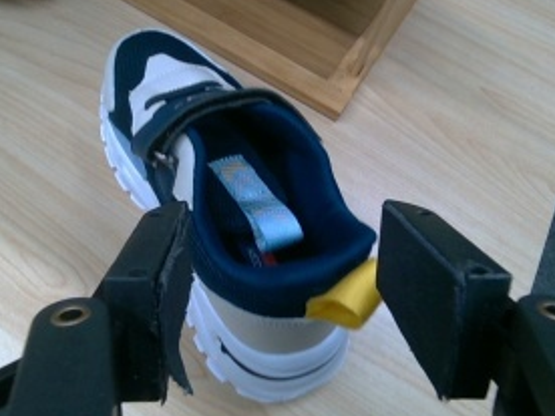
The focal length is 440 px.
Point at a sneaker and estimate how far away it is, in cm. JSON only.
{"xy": [268, 191], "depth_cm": 21.1}
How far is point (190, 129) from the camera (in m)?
0.18
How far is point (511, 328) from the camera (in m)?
0.07
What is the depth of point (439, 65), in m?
0.34
